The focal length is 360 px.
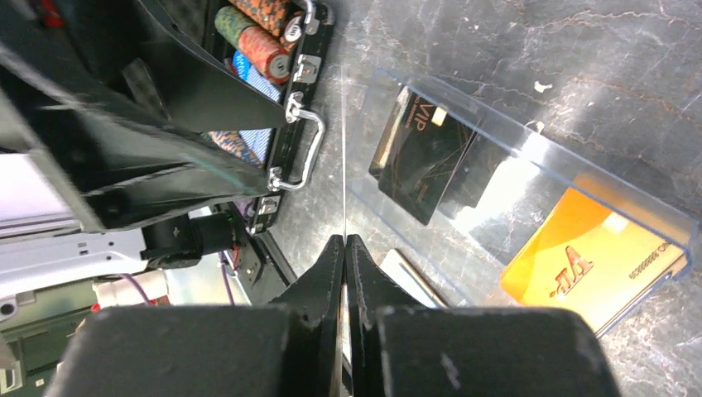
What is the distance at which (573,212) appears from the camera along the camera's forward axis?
0.639 feet

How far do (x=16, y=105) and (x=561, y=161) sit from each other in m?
0.270

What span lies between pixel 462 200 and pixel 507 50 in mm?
111

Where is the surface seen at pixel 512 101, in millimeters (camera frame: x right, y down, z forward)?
(111, -67, 241)

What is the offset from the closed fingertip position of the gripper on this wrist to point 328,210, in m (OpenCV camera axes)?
(-0.023, -0.005, 0.261)

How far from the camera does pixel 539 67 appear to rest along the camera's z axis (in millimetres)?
225

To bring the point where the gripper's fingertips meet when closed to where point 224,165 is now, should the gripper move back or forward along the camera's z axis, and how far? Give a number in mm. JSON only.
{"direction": "forward", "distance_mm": 22}

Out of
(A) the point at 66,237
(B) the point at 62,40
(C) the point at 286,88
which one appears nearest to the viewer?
(B) the point at 62,40

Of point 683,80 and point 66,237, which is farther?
point 66,237

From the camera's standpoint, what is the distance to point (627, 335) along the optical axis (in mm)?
210

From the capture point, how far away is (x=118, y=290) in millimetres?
943

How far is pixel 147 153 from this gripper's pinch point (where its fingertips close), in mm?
99

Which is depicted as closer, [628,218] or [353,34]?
[628,218]

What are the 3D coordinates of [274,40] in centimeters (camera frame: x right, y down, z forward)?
(-8.2, -17.5, 39.2)

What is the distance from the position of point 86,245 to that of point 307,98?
331 mm

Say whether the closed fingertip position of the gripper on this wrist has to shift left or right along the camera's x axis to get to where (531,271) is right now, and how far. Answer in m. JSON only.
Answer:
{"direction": "right", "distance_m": 0.112}

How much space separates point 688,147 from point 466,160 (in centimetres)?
12.4

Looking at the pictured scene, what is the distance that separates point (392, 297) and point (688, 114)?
198 millimetres

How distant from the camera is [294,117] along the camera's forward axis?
0.378 m

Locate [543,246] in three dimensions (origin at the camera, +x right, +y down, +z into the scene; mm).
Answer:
(114, 27, 209)

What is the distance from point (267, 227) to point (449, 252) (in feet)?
0.916

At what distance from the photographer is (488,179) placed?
262 mm

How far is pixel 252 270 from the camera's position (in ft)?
1.830

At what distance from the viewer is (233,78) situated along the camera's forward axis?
21.8cm

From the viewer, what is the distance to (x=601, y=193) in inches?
7.16

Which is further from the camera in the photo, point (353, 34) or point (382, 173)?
point (353, 34)

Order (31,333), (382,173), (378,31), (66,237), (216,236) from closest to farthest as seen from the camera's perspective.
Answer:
1. (382,173)
2. (378,31)
3. (66,237)
4. (216,236)
5. (31,333)
